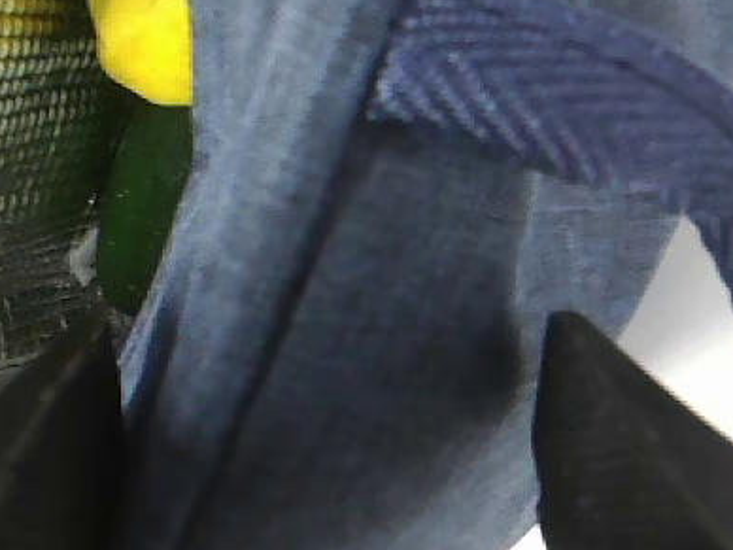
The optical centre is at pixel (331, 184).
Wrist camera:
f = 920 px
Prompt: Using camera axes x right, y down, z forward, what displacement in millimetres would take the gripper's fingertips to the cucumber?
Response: (-53, -33, 159)

